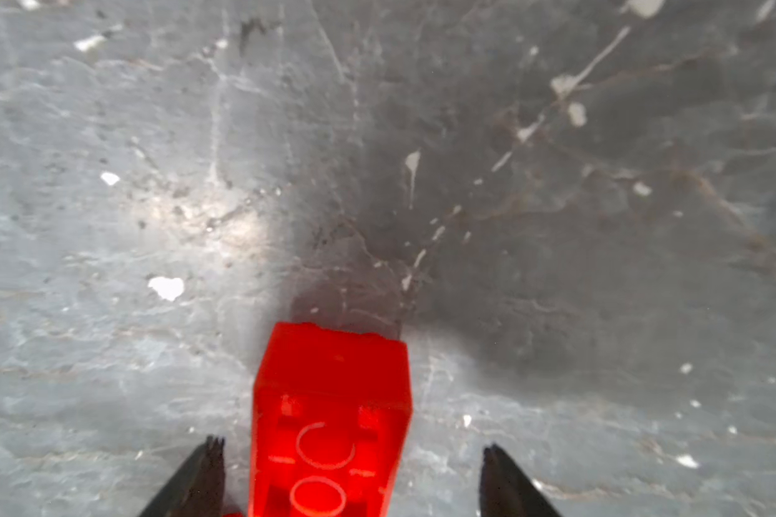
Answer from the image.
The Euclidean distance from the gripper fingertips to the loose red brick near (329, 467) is 0.008m.
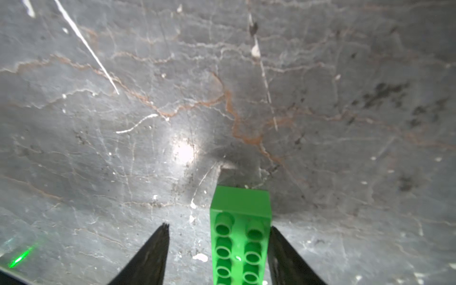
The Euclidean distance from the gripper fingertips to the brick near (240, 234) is 0.016m.
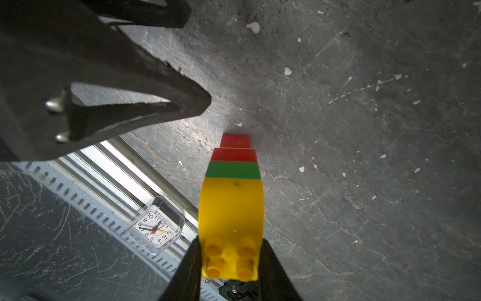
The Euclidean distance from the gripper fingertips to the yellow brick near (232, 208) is 0.023m.
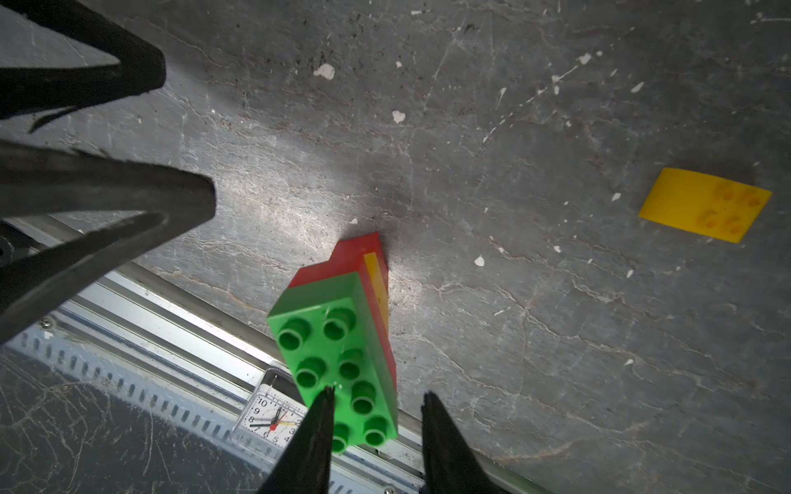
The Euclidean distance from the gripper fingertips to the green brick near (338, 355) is 0.023m.
